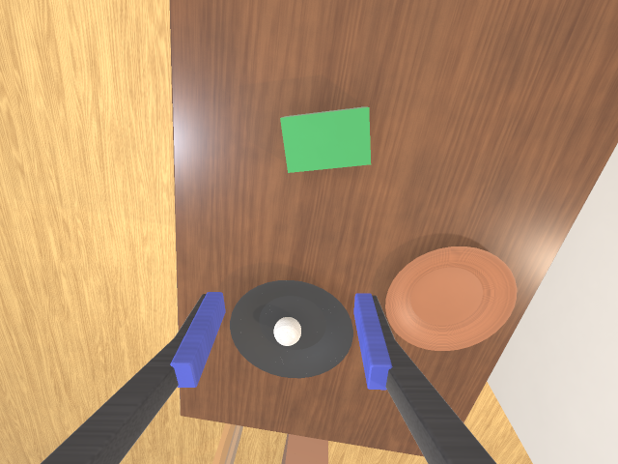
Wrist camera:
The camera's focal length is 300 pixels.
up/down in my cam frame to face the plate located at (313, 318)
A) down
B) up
A)
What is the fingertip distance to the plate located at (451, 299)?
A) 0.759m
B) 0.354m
B)
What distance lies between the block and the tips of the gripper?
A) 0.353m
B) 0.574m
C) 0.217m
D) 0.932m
C)
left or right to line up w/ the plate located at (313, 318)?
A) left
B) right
B)
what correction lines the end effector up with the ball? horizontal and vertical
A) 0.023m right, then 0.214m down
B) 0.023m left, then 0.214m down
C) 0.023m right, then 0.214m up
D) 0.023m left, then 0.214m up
B)
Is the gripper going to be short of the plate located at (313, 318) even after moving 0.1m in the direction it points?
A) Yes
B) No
A)
